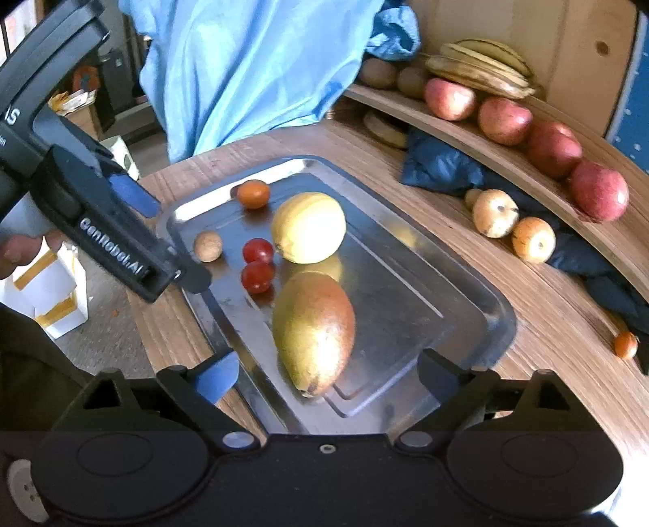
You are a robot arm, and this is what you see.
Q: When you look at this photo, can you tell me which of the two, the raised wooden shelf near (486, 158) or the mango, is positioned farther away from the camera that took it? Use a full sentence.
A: Given the raised wooden shelf and the mango, the farther one from the lens is the raised wooden shelf.
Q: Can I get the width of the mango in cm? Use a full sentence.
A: The estimated width of the mango is 4.7 cm.
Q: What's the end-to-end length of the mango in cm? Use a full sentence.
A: The estimate for the length of the mango is 7.3 cm.
